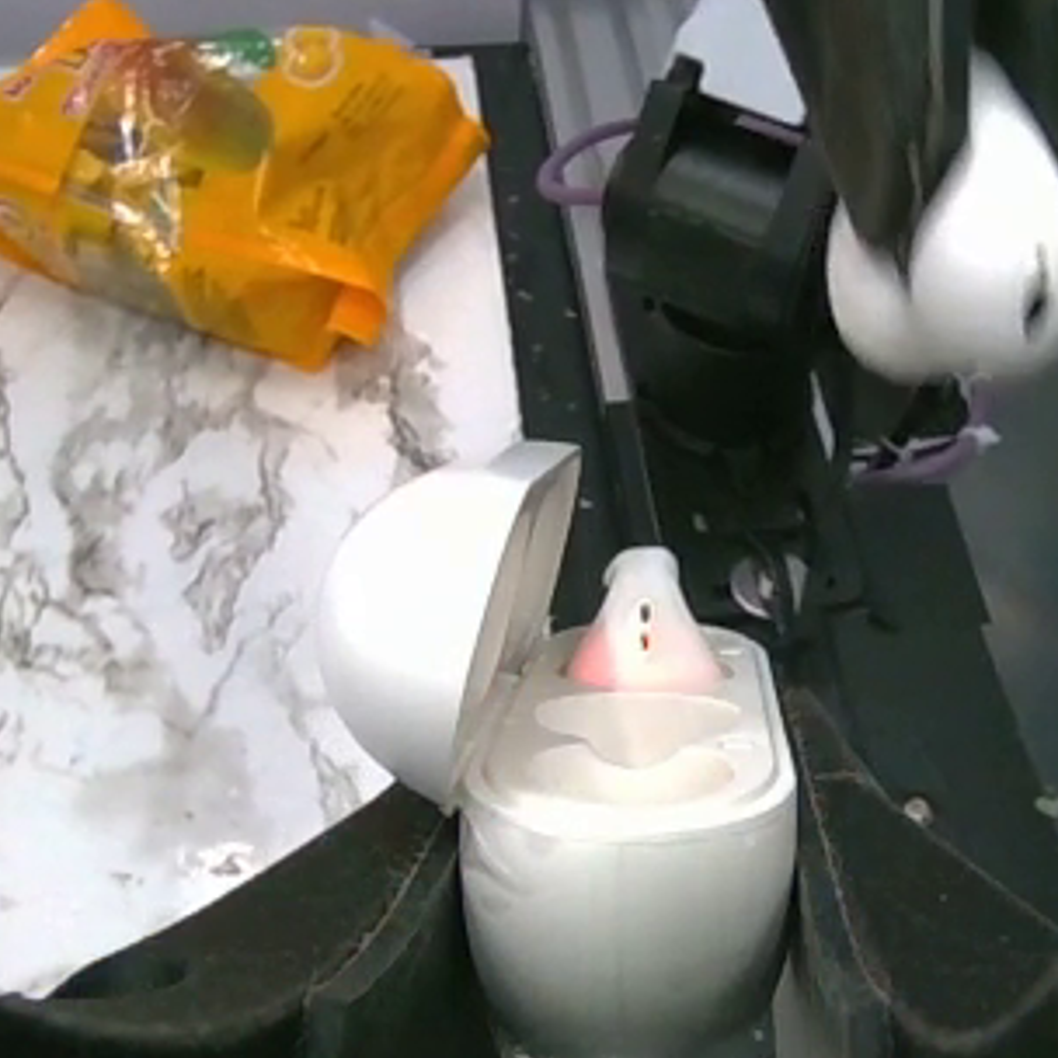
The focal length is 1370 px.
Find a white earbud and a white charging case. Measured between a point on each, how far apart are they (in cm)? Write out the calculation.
White earbud: at (997, 294), depth ≈ 9.3 cm
White charging case: at (624, 819), depth ≈ 8.8 cm
Difference across the image ≈ 4.3 cm
Depth difference = 9.3 − 8.8 = 0.5 cm
Total distance = √(difference across the image² + depth difference²) = √(4.3² + 0.5²) = 4.3 cm
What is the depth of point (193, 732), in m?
0.444
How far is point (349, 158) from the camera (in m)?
0.528
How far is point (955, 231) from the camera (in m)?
0.093
